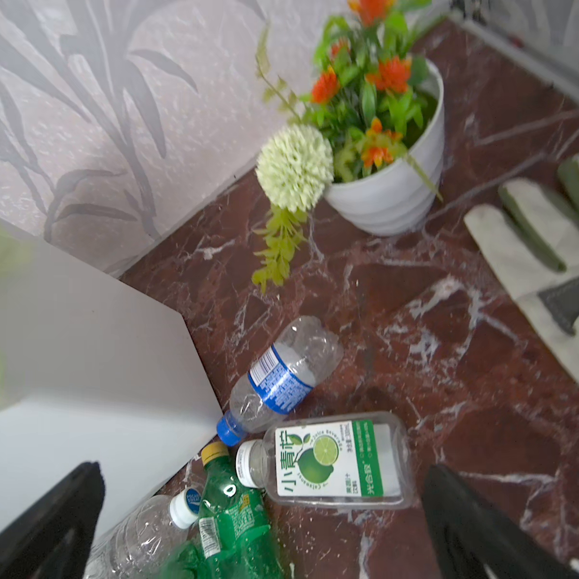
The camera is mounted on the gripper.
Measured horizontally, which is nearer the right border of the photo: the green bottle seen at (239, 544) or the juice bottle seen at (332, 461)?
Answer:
the juice bottle
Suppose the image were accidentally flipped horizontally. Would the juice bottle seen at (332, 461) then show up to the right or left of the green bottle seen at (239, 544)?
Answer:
left
